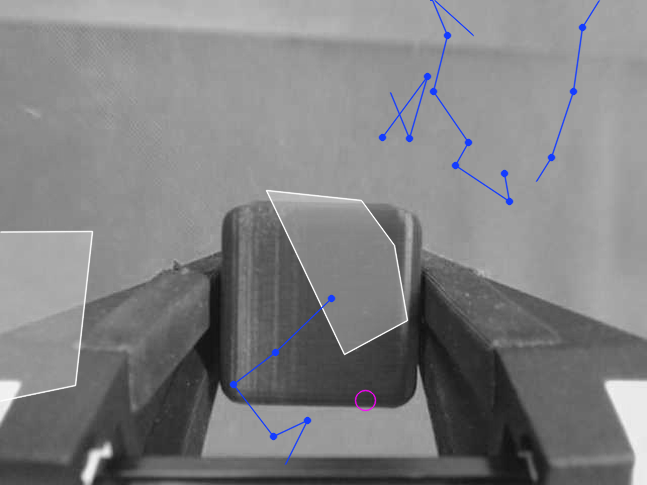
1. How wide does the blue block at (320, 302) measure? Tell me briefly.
Probably around 4.0 centimetres.
